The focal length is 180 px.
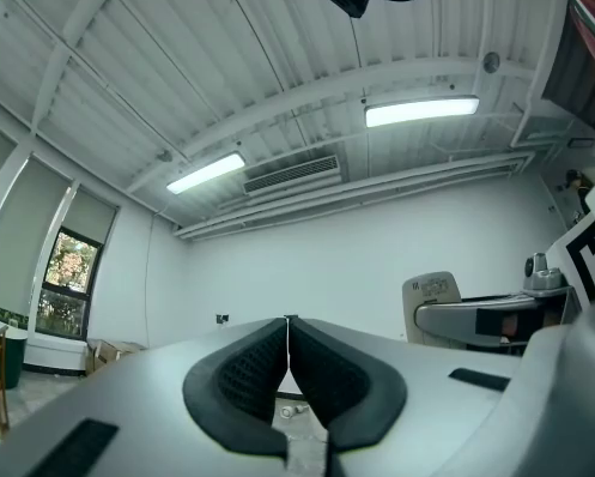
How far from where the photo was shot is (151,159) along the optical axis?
2.096 meters

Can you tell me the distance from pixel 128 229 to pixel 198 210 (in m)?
1.397

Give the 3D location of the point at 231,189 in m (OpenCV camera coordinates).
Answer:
(-1.120, -0.828, 2.897)

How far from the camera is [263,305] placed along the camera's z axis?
9.129 feet

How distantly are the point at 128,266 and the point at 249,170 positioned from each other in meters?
2.747

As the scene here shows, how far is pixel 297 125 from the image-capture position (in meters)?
1.910

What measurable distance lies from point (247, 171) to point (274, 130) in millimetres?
831

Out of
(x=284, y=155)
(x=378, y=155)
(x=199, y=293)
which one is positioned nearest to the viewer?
(x=284, y=155)

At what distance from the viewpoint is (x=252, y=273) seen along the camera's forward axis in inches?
120.75

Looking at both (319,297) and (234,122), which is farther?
(319,297)

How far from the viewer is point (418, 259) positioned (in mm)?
2296

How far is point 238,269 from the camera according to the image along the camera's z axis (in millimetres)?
3191

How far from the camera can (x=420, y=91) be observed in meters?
1.441

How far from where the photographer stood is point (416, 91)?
1.452 m

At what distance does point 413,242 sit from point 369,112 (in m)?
1.886

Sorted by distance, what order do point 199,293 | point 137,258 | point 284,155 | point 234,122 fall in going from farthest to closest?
point 199,293
point 137,258
point 284,155
point 234,122

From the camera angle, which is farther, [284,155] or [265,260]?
[265,260]

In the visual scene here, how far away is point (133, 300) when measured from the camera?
7.951 feet

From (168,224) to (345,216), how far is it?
11.893 ft

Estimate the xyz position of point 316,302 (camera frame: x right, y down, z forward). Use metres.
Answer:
(0.282, 0.935, 2.553)

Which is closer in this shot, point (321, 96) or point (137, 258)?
point (321, 96)

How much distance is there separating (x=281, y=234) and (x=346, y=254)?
1.173 m

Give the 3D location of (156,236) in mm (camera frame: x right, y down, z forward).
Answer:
(-2864, -21, 3086)
